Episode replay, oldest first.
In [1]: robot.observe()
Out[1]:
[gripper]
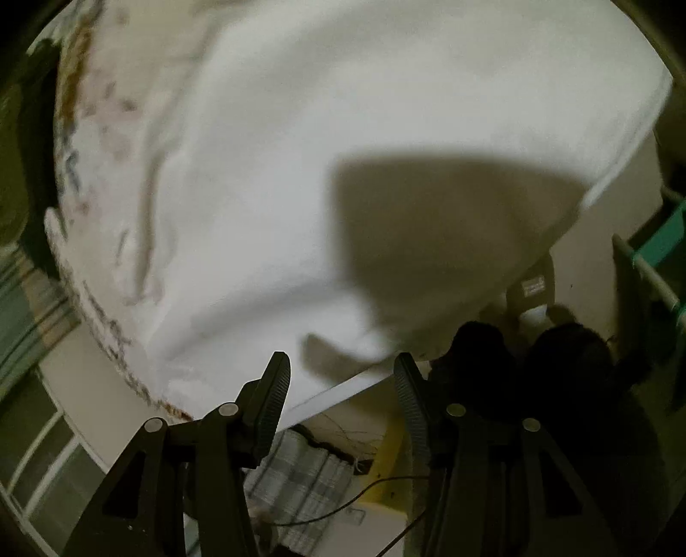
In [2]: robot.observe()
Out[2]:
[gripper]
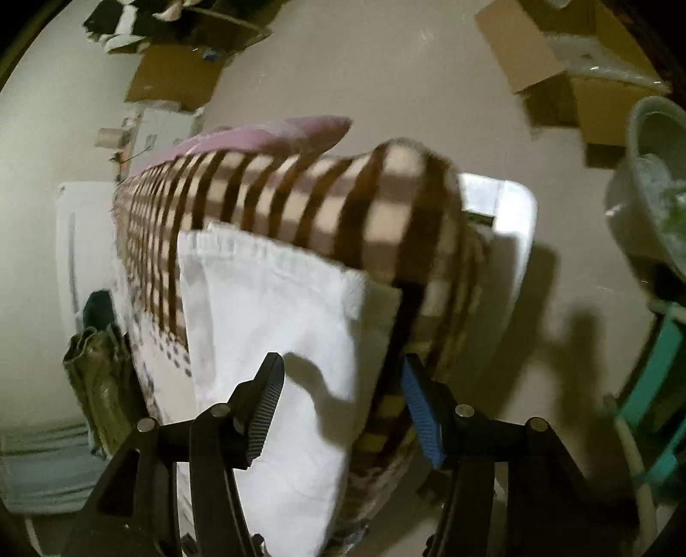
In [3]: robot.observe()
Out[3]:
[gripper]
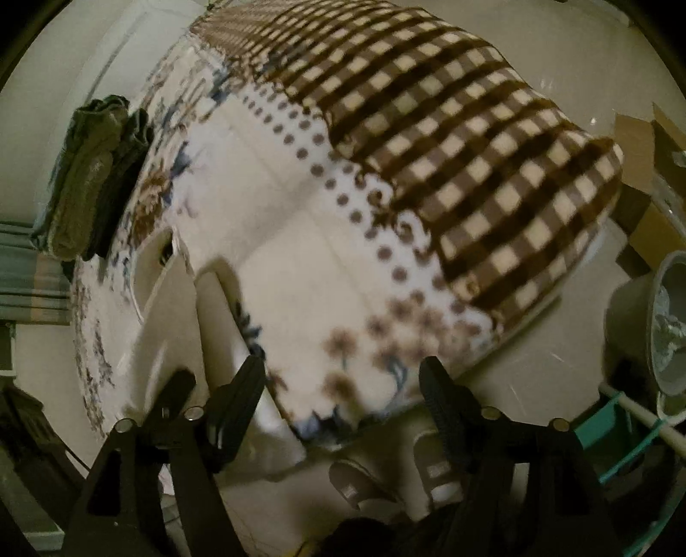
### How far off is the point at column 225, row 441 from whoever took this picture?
About 68 millimetres.

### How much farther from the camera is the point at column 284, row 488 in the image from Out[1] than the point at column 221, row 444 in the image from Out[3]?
896 millimetres.

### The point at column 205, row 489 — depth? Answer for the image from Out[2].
About 42 millimetres.

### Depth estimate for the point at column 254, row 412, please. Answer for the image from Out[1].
About 76 millimetres.

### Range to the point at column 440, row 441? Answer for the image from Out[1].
About 64 millimetres.

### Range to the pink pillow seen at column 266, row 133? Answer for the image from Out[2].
About 243 millimetres.

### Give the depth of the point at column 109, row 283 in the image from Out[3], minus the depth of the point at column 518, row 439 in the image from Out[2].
413 millimetres.

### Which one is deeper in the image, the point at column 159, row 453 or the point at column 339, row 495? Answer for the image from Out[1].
The point at column 339, row 495.

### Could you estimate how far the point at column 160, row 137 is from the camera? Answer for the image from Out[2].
About 1043 millimetres.

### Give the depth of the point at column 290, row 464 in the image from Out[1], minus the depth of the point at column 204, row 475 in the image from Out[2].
1016 millimetres.

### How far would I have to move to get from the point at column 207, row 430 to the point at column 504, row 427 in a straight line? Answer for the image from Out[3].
About 95 millimetres.

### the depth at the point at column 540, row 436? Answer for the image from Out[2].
About 51 millimetres.

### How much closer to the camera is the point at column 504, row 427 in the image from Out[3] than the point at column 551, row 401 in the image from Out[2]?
200 millimetres.

